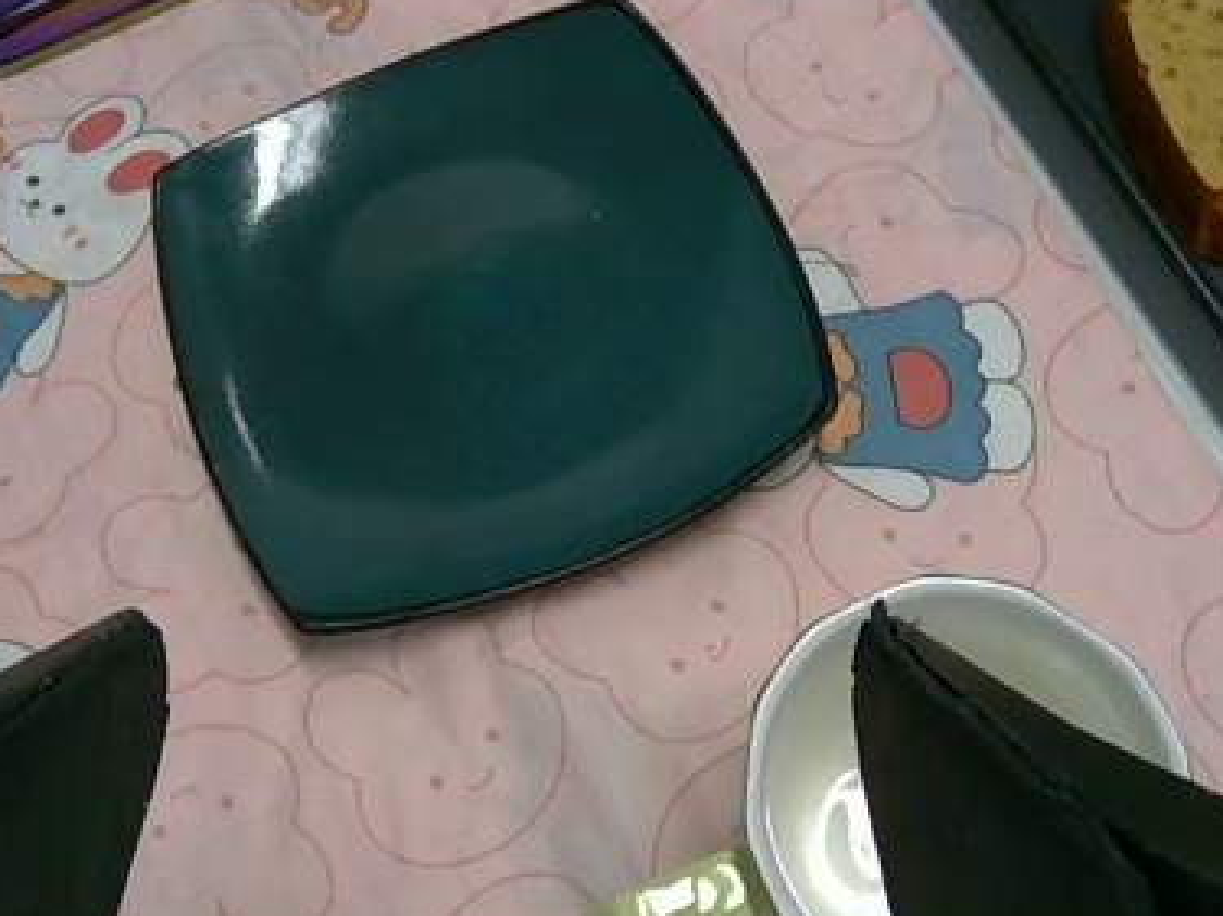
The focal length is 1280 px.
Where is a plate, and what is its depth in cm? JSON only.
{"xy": [490, 314], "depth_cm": 39.0}
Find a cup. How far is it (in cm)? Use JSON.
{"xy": [803, 862], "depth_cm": 25.1}
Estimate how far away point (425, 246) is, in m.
0.401
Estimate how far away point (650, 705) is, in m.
0.358
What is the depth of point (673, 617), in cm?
36.6
